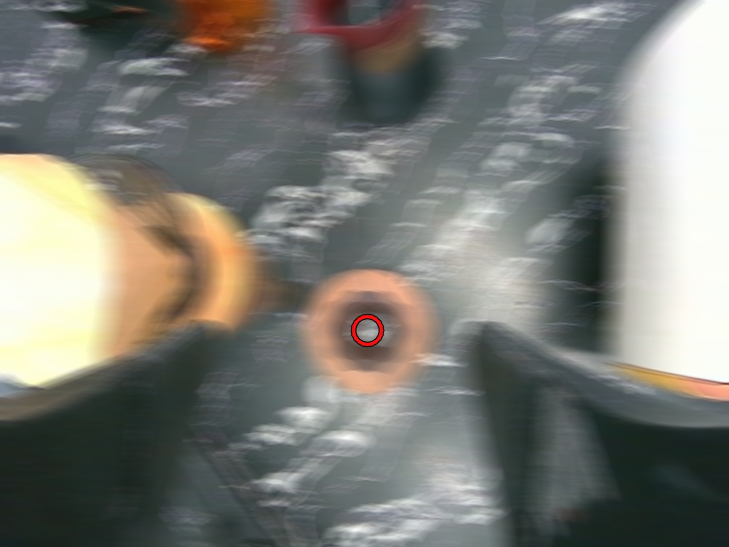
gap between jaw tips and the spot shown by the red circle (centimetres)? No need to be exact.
24
